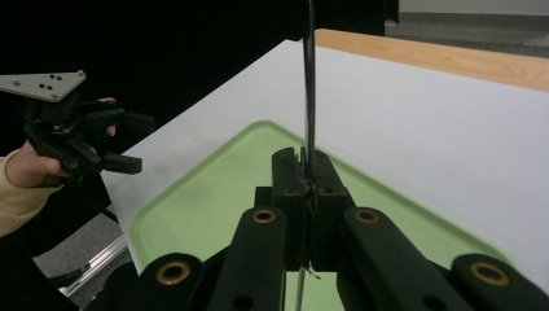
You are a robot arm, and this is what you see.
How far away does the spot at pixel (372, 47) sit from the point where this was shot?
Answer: 56.4cm
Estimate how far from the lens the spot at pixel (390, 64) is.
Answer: 46.9cm
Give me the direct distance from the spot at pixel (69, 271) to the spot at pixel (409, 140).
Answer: 150.0cm
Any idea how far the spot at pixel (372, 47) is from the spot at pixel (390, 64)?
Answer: 11.5cm
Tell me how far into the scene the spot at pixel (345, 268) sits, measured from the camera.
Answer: 7.6cm
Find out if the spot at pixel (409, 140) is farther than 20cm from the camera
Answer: yes
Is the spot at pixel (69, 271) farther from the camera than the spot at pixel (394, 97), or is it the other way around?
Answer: the spot at pixel (69, 271)
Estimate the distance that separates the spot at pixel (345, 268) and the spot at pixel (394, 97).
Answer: 38.9cm
